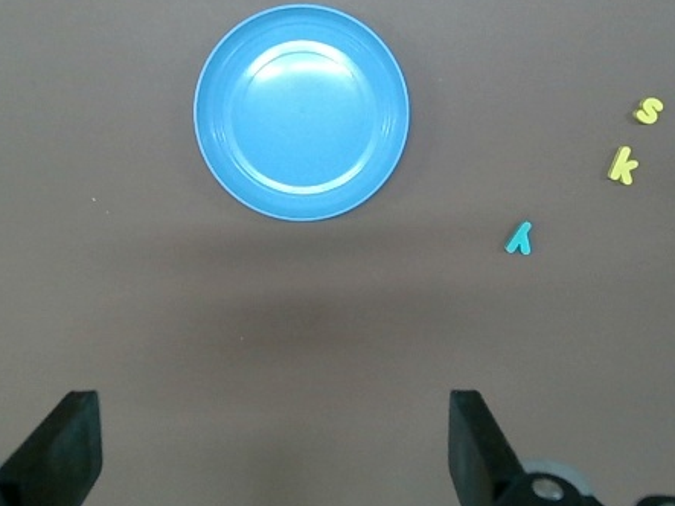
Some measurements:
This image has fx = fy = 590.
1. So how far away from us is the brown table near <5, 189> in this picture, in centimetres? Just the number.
58.0
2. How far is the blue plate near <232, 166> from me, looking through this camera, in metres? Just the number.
0.560
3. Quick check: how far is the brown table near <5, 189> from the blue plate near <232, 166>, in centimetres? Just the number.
23.0
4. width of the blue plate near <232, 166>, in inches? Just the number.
7.8
